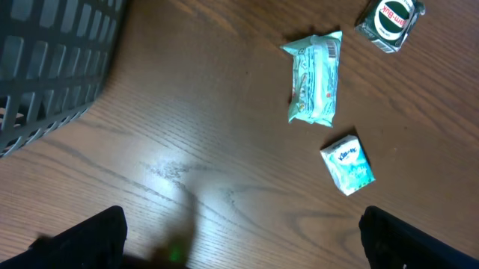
- Can you measure the small teal packet at (348, 164) to the long teal packet at (314, 77)? (in m) Answer in a sentence.
- Measured point to point, the small teal packet at (348, 164) and the long teal packet at (314, 77) are 0.133m apart.
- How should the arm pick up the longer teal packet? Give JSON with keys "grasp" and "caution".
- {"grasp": "pinch across its narrow width near the middle", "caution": "it looks thin and flexible, so come in low and squeeze lightly"}
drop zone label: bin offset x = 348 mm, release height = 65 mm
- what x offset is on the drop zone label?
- 348 mm
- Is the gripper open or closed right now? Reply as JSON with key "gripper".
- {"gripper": "open"}
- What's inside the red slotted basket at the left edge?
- The basket is dark grey, not red; contents aren't clear.
